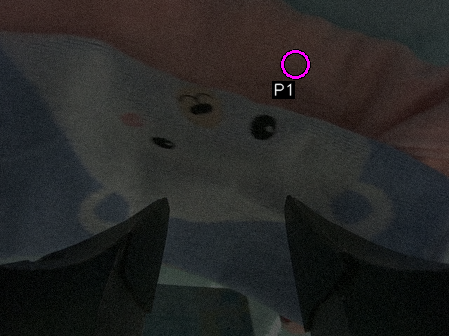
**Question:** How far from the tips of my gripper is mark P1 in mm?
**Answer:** About 88 millimetres from mark P1.

